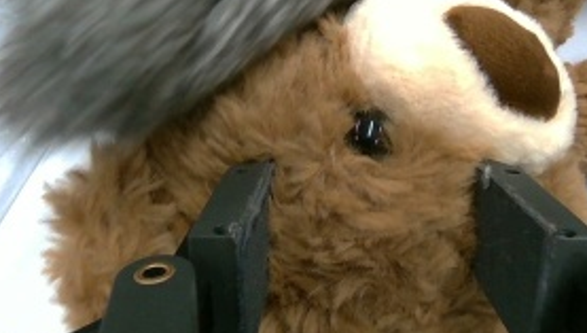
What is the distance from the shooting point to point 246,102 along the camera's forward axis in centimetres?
11.2

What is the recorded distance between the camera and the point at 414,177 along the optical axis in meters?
0.104

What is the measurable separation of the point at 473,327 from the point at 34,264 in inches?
7.63

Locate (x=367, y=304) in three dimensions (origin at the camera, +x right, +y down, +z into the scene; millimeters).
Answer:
(17, 32, 105)

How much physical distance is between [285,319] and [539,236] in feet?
0.204

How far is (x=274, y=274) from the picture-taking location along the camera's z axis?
99mm

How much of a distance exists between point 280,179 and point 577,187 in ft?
0.233

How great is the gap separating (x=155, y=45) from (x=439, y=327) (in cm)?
8.2

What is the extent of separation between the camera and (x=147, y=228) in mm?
100

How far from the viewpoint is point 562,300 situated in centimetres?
6.8

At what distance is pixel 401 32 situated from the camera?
0.343 feet

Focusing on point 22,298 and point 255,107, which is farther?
point 22,298

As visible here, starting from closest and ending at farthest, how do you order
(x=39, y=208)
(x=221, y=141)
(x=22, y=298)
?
(x=221, y=141) < (x=22, y=298) < (x=39, y=208)

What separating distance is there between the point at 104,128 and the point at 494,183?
0.084 meters

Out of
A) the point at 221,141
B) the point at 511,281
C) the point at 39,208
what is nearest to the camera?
the point at 511,281

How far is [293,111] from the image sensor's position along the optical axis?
109mm

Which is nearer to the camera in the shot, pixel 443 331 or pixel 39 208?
pixel 443 331

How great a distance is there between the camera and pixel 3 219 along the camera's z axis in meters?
0.227

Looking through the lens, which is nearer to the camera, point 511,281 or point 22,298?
point 511,281

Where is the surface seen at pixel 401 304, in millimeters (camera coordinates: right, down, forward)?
(23, 29, 96)

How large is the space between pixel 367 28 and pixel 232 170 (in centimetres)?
4.7

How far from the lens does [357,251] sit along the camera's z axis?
102 mm

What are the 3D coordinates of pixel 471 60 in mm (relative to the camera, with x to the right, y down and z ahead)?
(42, -25, 104)
